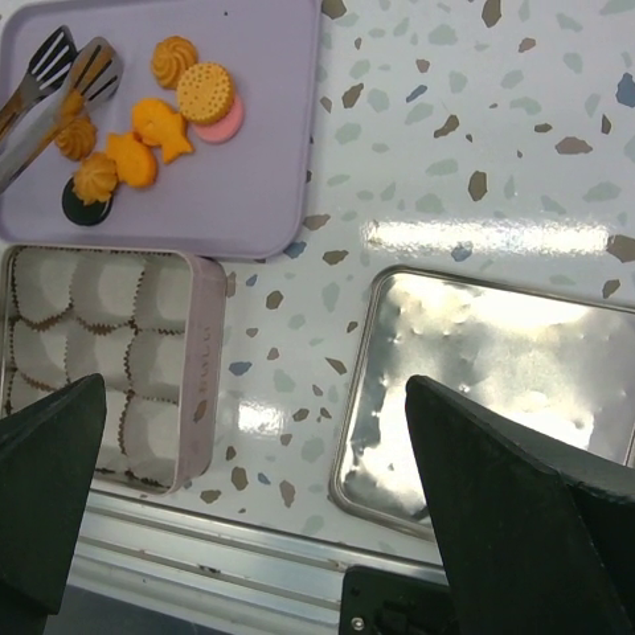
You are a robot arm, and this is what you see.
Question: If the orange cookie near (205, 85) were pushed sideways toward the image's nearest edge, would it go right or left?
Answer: Left

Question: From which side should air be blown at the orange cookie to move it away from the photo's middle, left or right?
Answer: Right

